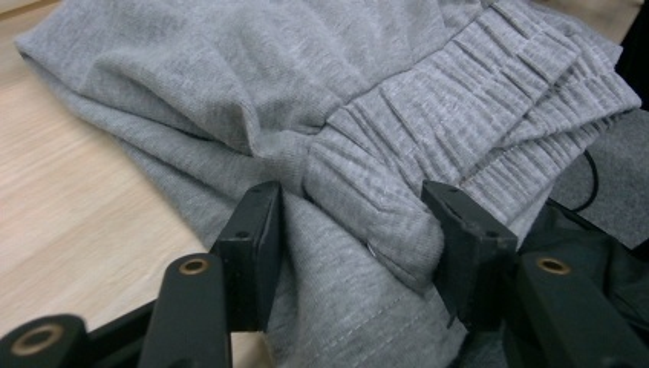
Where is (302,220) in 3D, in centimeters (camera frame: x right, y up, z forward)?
(-0.6, -1.0, 9.6)

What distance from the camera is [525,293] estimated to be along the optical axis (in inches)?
2.38

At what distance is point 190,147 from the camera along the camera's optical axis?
0.102 m

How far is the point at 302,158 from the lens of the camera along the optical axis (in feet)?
0.327

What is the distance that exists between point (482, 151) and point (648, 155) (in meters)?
1.480

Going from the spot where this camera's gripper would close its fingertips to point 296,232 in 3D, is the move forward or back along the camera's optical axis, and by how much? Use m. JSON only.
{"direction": "back", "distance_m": 0.019}

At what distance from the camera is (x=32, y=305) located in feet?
0.308

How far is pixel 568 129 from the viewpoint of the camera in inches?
5.25

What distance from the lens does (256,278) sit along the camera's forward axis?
0.070 meters

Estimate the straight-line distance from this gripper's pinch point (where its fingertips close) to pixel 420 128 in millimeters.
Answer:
36

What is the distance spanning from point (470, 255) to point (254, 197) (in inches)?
2.19

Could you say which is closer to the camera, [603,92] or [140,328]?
[140,328]

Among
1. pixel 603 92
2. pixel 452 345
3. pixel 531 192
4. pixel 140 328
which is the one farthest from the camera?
pixel 603 92

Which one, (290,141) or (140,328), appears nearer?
(140,328)

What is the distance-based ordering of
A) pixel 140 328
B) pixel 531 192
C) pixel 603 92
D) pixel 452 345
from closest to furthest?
pixel 140 328 → pixel 452 345 → pixel 531 192 → pixel 603 92

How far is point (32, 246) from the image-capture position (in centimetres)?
10.2

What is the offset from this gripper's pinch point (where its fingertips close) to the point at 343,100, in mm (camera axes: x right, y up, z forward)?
(-3, 37, 5)

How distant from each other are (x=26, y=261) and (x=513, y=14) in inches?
8.57

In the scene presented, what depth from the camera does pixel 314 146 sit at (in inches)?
4.00

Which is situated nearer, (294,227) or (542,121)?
(294,227)

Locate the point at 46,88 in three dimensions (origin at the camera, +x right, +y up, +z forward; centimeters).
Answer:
(-10.1, 3.5, 12.0)

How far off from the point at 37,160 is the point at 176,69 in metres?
0.061

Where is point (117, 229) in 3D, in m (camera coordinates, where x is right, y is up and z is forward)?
(-0.068, -0.015, 0.108)

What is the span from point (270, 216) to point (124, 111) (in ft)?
0.225

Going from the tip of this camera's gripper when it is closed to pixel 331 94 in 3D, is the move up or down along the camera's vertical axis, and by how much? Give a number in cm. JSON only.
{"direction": "up", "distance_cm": 3.9}

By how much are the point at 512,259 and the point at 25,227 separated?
0.139 m

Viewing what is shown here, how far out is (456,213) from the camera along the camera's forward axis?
0.268 ft
